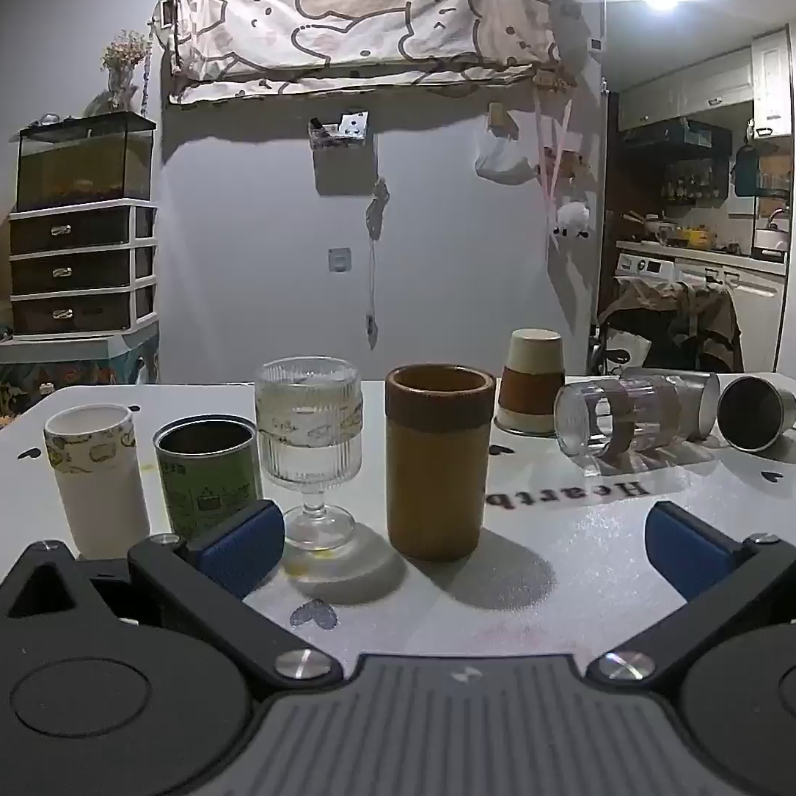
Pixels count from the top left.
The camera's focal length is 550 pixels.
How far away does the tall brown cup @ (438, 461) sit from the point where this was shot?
Around 34 centimeters

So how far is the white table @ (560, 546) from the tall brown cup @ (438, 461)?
Around 12 centimeters

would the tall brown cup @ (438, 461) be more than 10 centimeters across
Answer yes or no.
No

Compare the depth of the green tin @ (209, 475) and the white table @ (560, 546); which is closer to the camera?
The green tin

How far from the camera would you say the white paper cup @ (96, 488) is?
Around 28 centimeters

